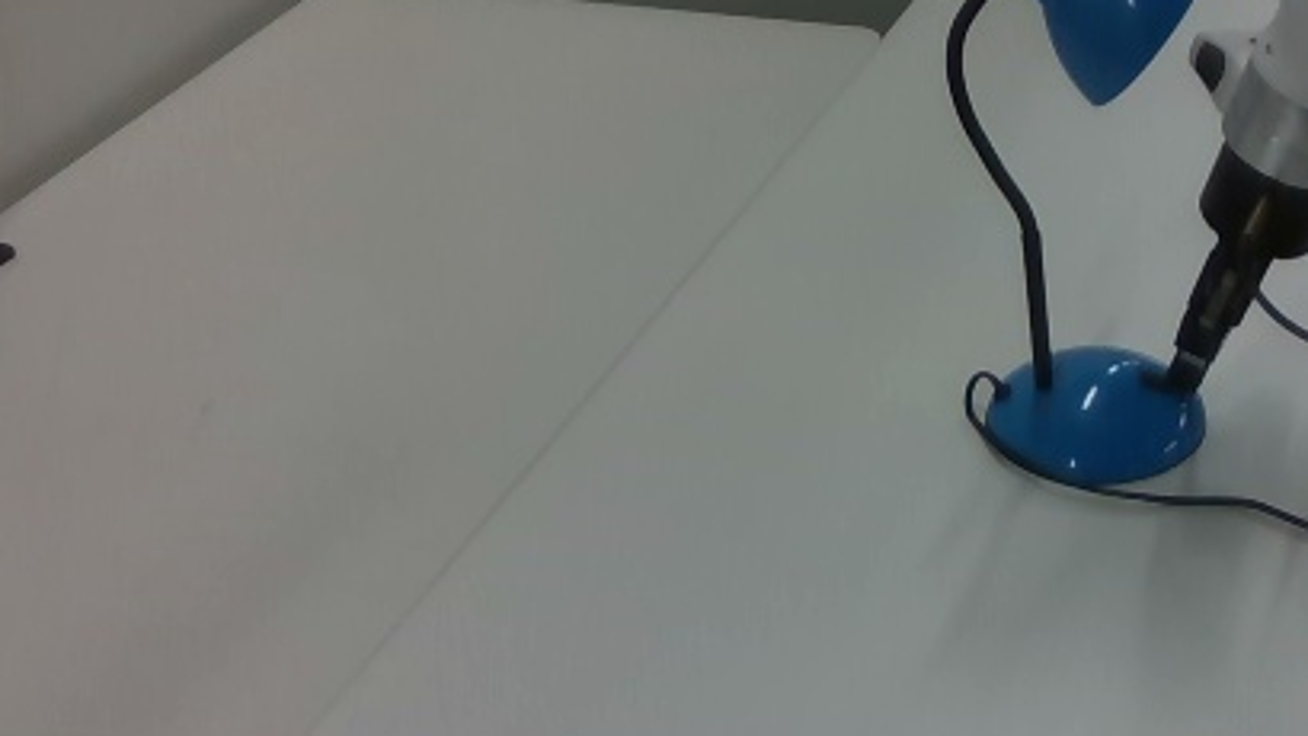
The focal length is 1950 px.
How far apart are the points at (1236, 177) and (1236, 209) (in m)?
0.02
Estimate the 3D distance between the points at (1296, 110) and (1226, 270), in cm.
11.6
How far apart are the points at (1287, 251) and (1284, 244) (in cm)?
0.6
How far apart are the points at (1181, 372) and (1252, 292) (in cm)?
8.2
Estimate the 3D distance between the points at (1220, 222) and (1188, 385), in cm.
13.2
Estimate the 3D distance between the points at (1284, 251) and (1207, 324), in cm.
6.0
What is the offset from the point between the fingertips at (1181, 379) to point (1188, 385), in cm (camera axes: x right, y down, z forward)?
0.1, 0.5, -1.6
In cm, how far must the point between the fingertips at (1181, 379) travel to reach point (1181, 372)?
1.8
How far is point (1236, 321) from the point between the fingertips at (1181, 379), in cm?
7.2
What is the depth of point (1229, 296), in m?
1.14
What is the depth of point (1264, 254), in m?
1.12
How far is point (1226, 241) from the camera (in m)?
1.12
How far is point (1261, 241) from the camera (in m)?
1.11
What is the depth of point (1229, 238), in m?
1.12
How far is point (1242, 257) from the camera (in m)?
1.12
